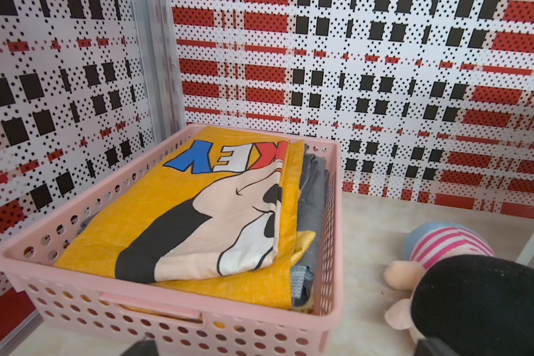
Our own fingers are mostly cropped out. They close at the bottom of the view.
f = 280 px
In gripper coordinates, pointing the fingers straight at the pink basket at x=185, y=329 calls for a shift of 7.7 centimeters to the left and 9.2 centimeters down.
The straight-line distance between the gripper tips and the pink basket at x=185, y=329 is 14.7 centimeters.
